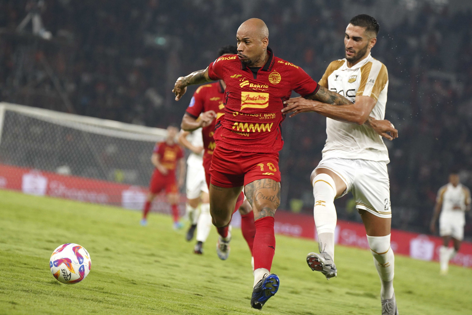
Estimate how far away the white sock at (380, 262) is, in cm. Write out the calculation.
Edge pixels: (378, 236), (389, 298)
True size ≈ 37.2 cm
Size in pixels = √((389 − 378)² + (298 − 236)²) = 63 px
Focal length ≈ 3410 px
Distance = focal length × true size / size in pixels = 3410 × 37.2 / 63 = 2013.5 cm
